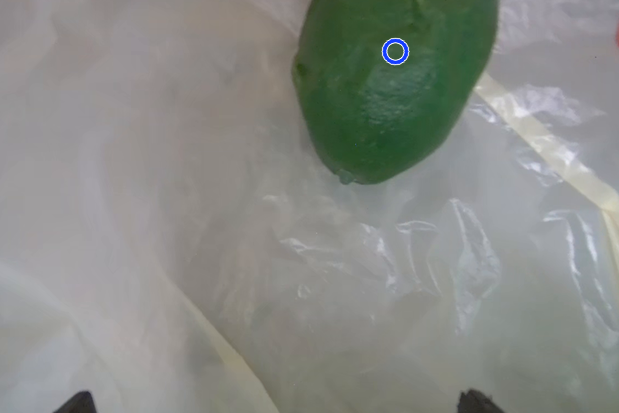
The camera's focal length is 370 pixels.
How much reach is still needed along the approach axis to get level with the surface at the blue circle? 2.3in
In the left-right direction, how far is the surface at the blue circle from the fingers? 1.5in right
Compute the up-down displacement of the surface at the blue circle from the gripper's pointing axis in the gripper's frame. 2.9in up
